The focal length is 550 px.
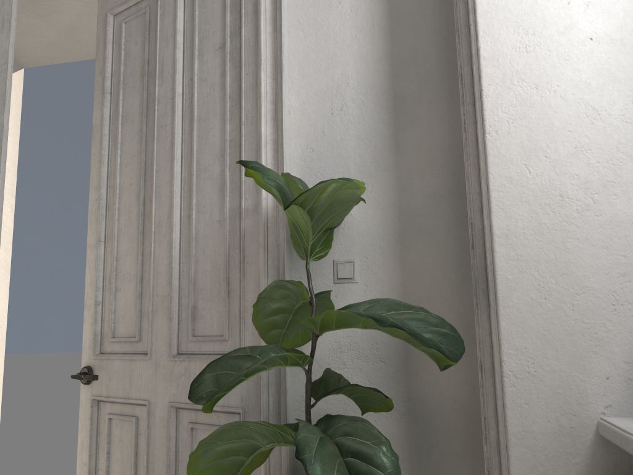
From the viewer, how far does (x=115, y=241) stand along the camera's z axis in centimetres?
239

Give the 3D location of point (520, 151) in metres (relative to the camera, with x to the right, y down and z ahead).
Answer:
(0.52, -0.23, 1.39)

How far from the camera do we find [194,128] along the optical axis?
2178 millimetres

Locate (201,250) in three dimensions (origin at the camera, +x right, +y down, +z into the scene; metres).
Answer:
(-0.44, 0.03, 2.09)

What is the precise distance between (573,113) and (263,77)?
3.46ft

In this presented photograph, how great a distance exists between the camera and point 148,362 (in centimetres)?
215

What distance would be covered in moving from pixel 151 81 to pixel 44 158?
42.1 metres

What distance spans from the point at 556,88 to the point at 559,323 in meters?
0.59

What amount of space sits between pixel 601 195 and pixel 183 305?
1.47m

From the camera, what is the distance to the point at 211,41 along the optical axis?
220 centimetres

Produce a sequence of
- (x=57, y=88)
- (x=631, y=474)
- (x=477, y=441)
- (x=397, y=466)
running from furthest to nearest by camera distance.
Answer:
1. (x=57, y=88)
2. (x=477, y=441)
3. (x=631, y=474)
4. (x=397, y=466)

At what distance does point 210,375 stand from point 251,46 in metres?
1.27

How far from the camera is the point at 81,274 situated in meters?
41.6

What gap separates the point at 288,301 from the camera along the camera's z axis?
1.60 m

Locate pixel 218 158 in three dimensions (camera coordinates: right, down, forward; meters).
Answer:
(-0.37, -0.32, 2.09)

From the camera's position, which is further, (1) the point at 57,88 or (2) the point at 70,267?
(2) the point at 70,267

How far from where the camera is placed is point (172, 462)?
2022 millimetres

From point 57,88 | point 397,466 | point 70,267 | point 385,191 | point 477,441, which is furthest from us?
point 70,267

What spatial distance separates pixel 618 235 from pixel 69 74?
42.2 m

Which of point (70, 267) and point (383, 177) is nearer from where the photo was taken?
point (383, 177)

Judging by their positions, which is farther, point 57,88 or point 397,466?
point 57,88

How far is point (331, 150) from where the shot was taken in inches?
74.0

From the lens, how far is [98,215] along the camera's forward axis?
2454 millimetres
